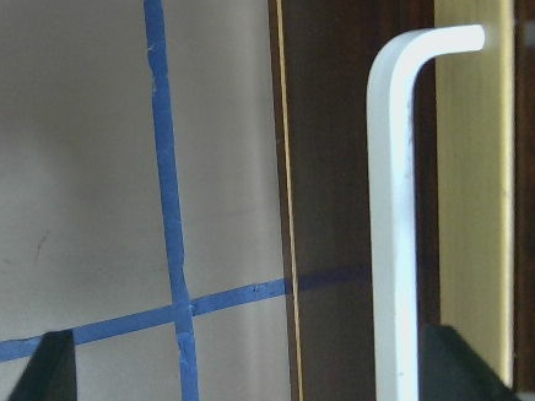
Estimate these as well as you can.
Q: Check the distance from my fingertips to the white bar handle at (393, 210). (Unit: cm) Round it.
A: 6
Q: How far to the left or right of where the gripper is pointing is the brass plate at (476, 148)? (Unit: cm) Round it.
A: 7 to the right
Q: In the camera on the hand, the brass plate at (476, 148) is how much up or down from the gripper center line? (Unit: cm) Round it.
A: 5 up
Q: Give the depth of the brass plate at (476, 148) relative to the camera. (Unit: cm) Round it.
A: 17
